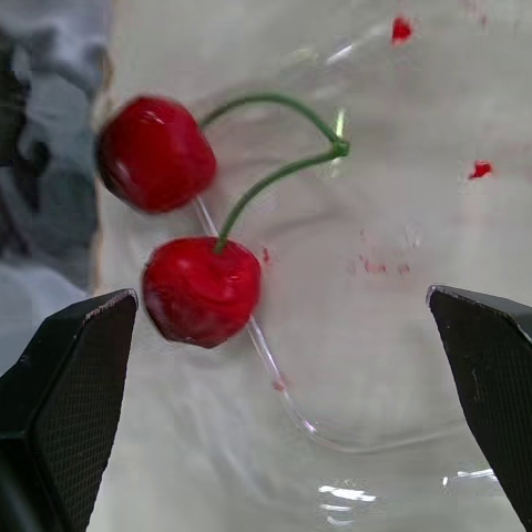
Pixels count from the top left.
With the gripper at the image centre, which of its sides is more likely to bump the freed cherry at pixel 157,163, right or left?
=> left
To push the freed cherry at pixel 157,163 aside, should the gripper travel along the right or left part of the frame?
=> left
